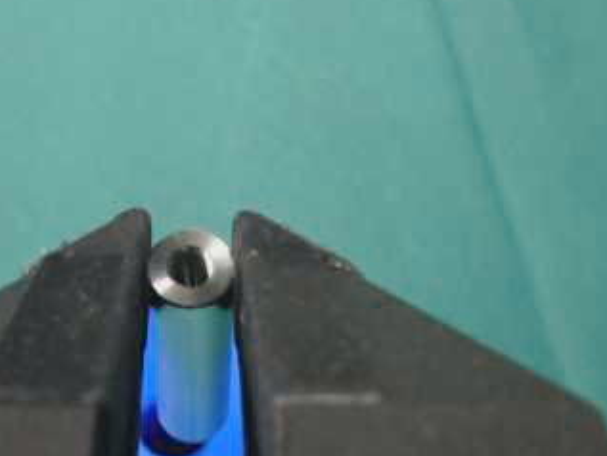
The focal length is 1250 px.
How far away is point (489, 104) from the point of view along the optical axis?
333 millimetres

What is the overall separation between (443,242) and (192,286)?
0.17 meters

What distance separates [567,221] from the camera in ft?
1.03

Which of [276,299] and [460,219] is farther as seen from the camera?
[460,219]

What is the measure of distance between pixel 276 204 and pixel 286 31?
57 mm

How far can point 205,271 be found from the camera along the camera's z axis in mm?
142

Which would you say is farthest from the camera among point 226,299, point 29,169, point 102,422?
point 29,169

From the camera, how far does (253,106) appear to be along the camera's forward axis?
12.79 inches

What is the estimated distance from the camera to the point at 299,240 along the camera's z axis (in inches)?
5.36

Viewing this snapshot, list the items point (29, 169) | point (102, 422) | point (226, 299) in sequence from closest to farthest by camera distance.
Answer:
point (102, 422) < point (226, 299) < point (29, 169)

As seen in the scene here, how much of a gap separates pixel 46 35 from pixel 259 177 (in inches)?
2.86

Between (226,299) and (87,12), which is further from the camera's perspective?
(87,12)

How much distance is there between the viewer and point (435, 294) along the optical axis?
29.9cm

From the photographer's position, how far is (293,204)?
0.31 meters

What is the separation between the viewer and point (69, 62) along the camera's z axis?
1.071 ft

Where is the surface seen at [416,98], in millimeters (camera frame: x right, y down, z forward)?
(30, -34, 331)

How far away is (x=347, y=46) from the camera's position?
13.34 inches

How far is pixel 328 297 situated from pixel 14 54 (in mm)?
228

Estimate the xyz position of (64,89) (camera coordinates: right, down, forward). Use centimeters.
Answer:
(-6.3, -3.6, 32.1)

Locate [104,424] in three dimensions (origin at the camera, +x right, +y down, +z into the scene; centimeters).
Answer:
(-1.6, 1.6, 10.2)

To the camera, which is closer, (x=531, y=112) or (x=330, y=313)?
(x=330, y=313)

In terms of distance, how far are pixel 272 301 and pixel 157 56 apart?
0.22 metres

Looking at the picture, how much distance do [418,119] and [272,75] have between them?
1.57 inches
